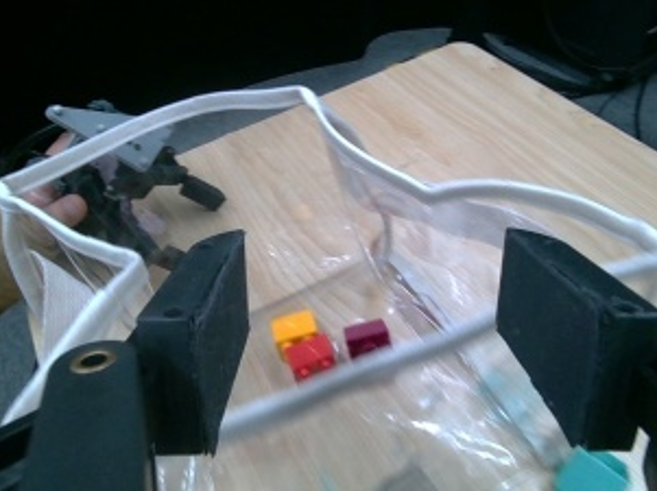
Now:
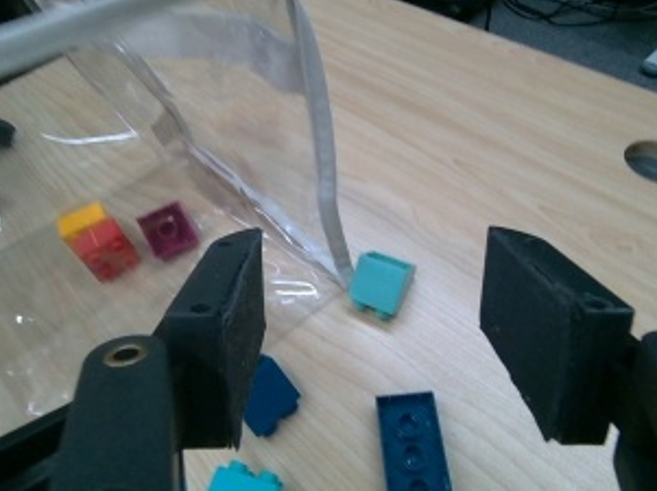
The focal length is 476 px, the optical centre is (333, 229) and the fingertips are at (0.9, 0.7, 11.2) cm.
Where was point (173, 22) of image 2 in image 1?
[464, 212]
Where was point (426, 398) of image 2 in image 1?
out of view
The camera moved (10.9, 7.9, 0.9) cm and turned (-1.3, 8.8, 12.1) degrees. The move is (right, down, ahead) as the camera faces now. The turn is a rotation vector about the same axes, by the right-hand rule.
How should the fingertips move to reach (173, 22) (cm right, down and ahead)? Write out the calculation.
In image 1: (464, 212)
Lens distortion: small
With the camera's turn undone = (464, 212) rotated by (1.3, -8.8, -12.1) degrees = (381, 183)
Shift in x = 381 - 173 = 208 px
Pixels from centre = 381 - 333 = 48 px
Depth = (focal length * move right - pixels from centre * move ahead) / shift = (476 * 10.9 - 48 * 0.9) / 208 = (5188.4 - 43.2) / 208 = 5145.2 / 208 = 24.7 cm
Right of the camera = (x - centre x) * depth / focal length = (173 - 333) * 24.7 / 476 = -8.3 cm
Down from the camera = (y - centre y) * depth / focal length = (22 - 229) * 24.7 / 476 = -10.7 cm
From the fingertips = (right, down, depth) - fingertips = (-8.3, -10.7, 24.7) - (0.9, 0.7, 11.2) = (-9.2, -11.4, 13.5) cm
If I closed now, would that point be between the fingertips? no
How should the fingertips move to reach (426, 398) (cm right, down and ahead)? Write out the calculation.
In image 1: out of view, so can't triangulate
Depth by eye ~ 25.8 cm
Right of the camera = (x - centre x) * depth / focal length = (426 - 333) * 25.8 / 476 = 5.0 cm
Down from the camera = (y - centre y) * depth / focal length = (398 - 229) * 25.8 / 476 = 9.2 cm
From the fingertips = (right, down, depth) - fingertips = (5.0, 9.2, 25.8) - (0.9, 0.7, 11.2) = (4.1, 8.5, 14.6) cm
If I closed now, would that point be between the fingertips? no
